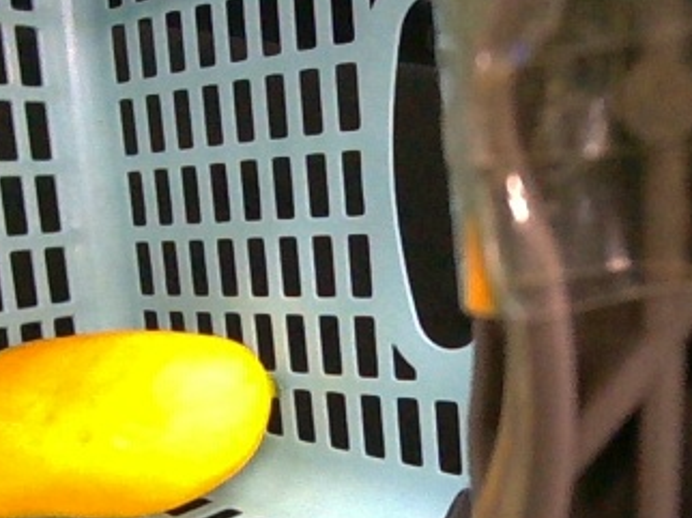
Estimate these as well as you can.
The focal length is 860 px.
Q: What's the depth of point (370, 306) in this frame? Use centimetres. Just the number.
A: 28.4
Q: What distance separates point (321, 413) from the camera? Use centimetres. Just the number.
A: 30.3
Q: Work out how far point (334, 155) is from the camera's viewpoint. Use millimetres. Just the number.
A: 284
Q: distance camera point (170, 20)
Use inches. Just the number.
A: 12.5
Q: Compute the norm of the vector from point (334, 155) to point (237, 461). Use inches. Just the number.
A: 4.3
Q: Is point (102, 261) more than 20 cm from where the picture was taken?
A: Yep.
